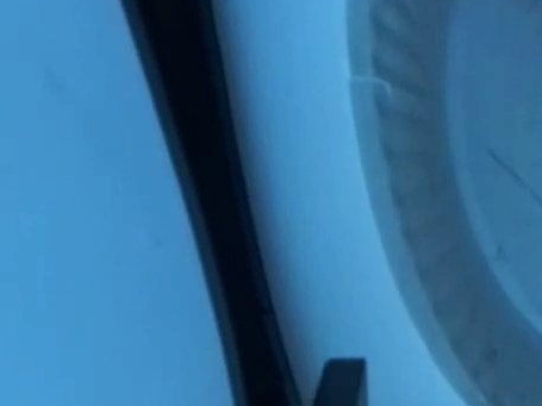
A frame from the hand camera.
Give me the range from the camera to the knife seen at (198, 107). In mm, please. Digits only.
175
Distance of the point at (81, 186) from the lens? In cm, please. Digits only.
16.4
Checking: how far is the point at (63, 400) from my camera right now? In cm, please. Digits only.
15.7
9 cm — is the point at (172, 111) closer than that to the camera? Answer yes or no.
no
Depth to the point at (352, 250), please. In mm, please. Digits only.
193
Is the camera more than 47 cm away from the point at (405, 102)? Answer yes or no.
no
